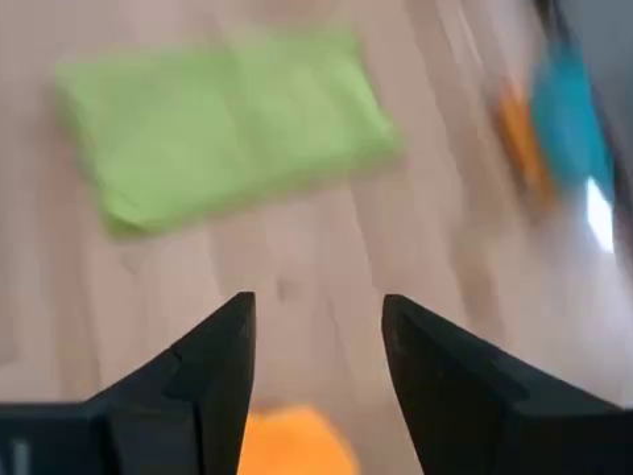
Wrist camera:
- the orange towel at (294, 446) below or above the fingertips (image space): Below.
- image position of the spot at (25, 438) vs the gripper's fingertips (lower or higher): Lower.
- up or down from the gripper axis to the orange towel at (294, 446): Down.
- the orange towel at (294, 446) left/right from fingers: Left by 6 millimetres.
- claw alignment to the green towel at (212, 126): Left by 80 millimetres / up by 15 millimetres.
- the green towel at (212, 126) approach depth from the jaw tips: 307 millimetres.
